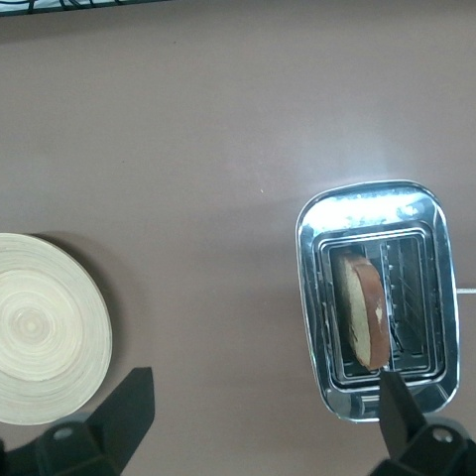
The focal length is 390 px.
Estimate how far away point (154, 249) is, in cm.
58.8
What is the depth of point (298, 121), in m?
0.55
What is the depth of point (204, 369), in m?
0.60
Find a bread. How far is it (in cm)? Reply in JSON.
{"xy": [358, 288], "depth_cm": 35.2}
